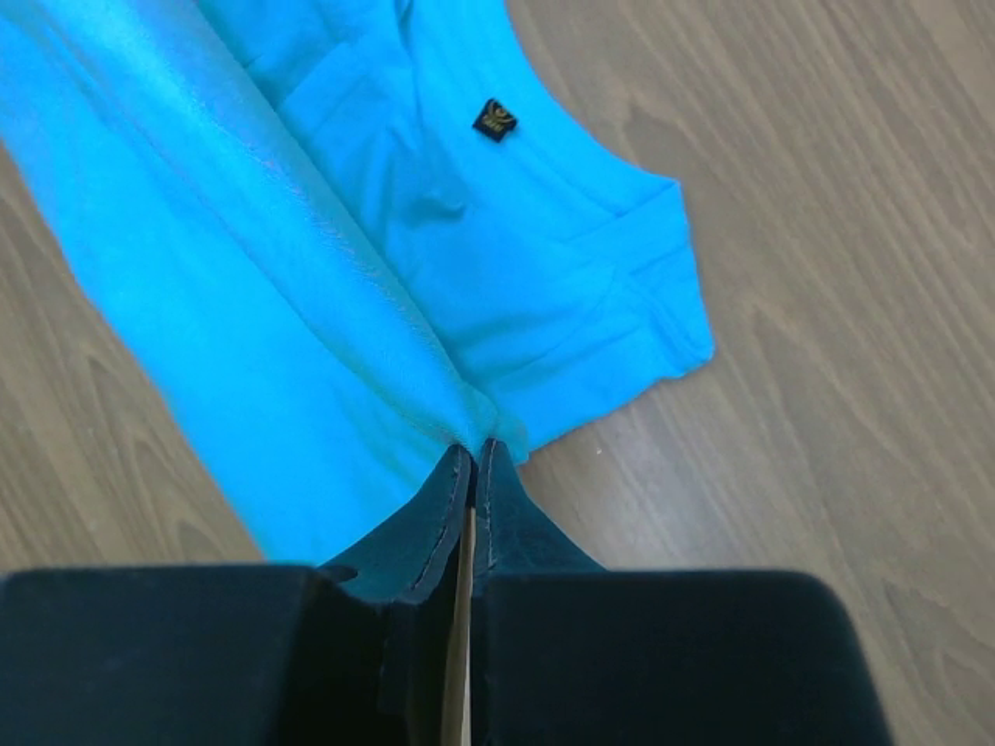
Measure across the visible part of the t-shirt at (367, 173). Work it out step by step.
Real span ≈ 21.0 cm
Edges: (104, 315), (539, 81)
Span in pixels = √((539 - 104)² + (315 - 81)²) = 494 px
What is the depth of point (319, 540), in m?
0.239
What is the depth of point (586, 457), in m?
0.278
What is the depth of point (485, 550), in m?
0.083
